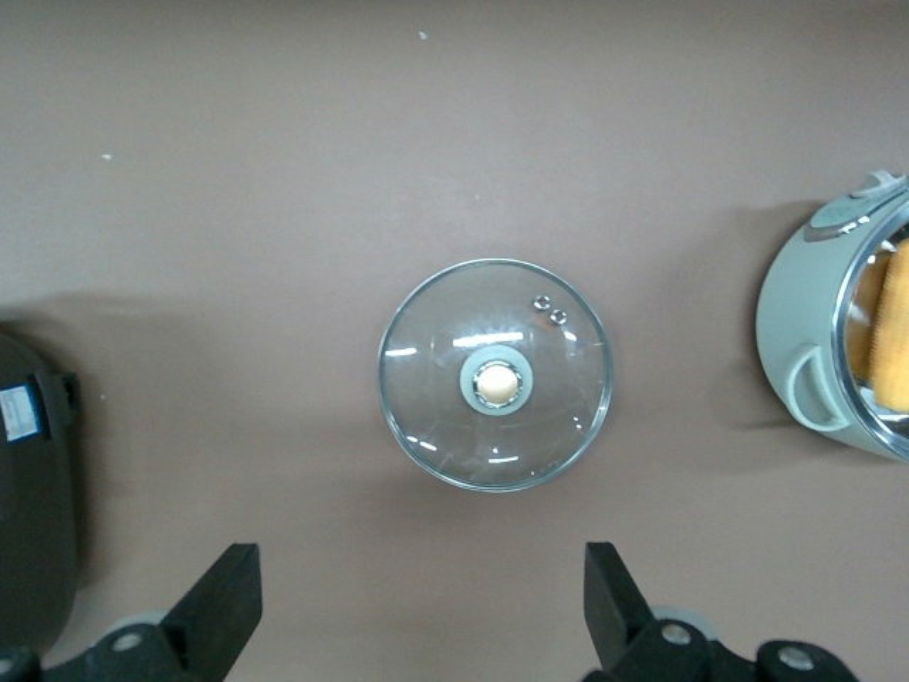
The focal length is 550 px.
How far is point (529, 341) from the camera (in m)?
0.56
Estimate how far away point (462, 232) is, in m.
0.55
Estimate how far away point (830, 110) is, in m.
0.53
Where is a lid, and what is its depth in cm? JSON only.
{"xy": [494, 375], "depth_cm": 50.3}
